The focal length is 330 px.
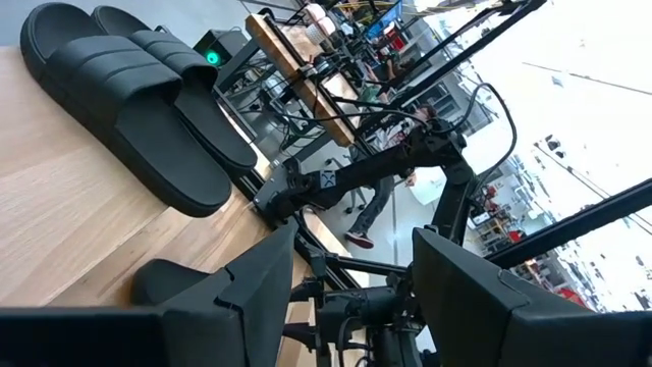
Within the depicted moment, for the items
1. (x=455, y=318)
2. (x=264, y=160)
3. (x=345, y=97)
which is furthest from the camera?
(x=345, y=97)

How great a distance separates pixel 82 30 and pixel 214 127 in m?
0.164

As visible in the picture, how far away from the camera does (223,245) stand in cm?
57.9

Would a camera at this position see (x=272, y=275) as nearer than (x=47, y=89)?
Yes

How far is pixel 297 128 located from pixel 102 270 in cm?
253.8

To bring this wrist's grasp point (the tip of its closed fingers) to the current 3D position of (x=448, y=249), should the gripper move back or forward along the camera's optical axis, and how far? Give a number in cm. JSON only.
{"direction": "back", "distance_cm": 2.4}

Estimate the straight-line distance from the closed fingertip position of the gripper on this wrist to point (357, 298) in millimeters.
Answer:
414

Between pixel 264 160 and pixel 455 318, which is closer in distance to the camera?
pixel 455 318

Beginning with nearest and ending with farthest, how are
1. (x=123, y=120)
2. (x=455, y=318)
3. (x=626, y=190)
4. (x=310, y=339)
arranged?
(x=455, y=318), (x=123, y=120), (x=310, y=339), (x=626, y=190)

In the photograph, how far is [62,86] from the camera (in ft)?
0.946

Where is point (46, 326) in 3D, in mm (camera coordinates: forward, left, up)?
(34, 29, -15)

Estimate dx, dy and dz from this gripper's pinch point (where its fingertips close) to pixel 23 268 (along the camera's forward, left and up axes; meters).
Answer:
(0.104, 0.209, -0.035)

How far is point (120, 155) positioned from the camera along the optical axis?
312 millimetres

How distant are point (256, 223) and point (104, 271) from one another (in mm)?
315

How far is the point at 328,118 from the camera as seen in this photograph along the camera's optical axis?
1.647m

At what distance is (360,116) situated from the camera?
197.1cm

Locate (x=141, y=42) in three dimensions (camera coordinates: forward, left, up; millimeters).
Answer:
(367, 210, 162)

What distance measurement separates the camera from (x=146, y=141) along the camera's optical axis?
32.1 centimetres

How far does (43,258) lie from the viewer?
0.225 metres

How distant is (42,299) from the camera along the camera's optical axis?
0.214 m

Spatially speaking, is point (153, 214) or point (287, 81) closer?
point (153, 214)

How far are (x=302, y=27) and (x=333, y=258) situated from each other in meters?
1.871

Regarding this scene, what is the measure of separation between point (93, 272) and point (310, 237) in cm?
46.0

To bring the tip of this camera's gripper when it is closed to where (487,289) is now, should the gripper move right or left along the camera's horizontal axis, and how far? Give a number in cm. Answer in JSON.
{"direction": "right", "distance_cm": 2.1}

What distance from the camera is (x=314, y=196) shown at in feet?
2.237

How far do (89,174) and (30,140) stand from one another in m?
0.047

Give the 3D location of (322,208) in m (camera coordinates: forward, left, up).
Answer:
(0.699, 0.012, -0.046)
